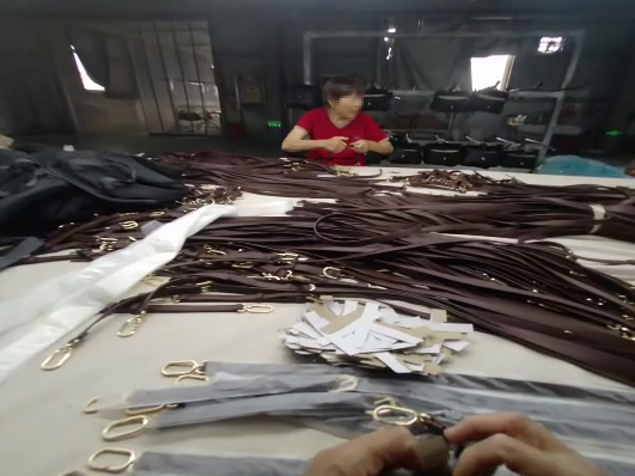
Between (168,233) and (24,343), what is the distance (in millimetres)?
373

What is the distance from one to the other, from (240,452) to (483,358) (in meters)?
0.326

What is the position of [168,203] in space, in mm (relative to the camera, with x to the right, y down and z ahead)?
(-413, -129, 1055)

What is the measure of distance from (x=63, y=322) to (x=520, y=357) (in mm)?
679

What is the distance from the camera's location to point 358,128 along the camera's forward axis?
2033mm

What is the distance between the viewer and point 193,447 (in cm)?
38.6

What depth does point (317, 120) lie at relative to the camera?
1977 millimetres

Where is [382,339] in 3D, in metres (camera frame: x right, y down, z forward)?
(0.092, 0.186, 0.505)

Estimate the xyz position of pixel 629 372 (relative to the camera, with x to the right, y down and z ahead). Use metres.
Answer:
(0.400, 0.228, 0.449)

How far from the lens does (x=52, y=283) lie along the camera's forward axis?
68.1 cm

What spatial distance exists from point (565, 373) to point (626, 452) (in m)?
0.119

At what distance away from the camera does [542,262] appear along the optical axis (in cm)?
67.2

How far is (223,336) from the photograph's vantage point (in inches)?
21.51

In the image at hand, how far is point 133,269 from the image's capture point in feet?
2.363

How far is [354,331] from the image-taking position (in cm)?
52.9

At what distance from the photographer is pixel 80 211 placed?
99.0cm
